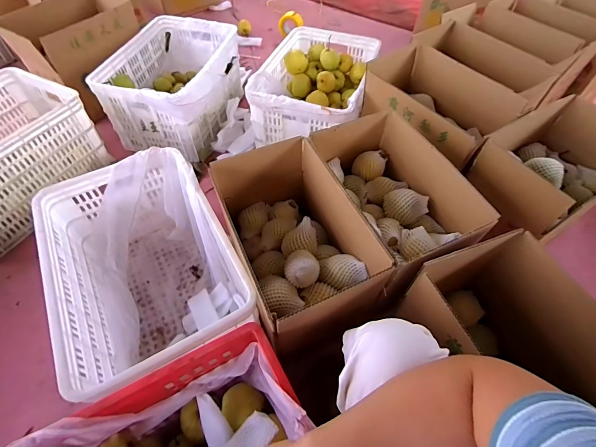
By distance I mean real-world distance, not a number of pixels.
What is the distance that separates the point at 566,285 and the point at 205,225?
77.1 centimetres

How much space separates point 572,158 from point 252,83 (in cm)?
104.2

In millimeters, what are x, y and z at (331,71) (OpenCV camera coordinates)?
(129, -594, 1264)

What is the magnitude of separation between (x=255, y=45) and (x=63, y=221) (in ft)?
4.658

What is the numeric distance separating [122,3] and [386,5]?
1.617 metres

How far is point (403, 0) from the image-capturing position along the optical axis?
84.05 inches

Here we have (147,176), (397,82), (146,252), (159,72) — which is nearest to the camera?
(147,176)

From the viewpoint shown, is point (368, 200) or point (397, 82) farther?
point (397, 82)

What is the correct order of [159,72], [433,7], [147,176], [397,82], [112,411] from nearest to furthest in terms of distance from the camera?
[112,411], [147,176], [397,82], [159,72], [433,7]

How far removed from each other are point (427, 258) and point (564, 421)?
0.377m

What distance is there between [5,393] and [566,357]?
1.258m

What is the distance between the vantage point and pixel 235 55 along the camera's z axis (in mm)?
1303

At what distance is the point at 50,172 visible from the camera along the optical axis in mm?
1049

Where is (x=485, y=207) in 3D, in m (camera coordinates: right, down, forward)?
(0.395, -0.033, 0.682)

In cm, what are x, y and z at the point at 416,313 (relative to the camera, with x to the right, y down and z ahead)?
(23.5, 17.9, 64.2)

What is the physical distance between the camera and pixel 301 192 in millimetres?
926

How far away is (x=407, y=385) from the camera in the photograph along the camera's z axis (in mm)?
326

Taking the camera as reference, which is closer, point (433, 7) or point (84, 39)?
point (84, 39)

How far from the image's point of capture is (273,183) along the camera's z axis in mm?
895

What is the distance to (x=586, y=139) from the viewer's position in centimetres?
96.2

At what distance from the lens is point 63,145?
104.6cm

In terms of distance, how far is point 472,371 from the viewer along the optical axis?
333mm
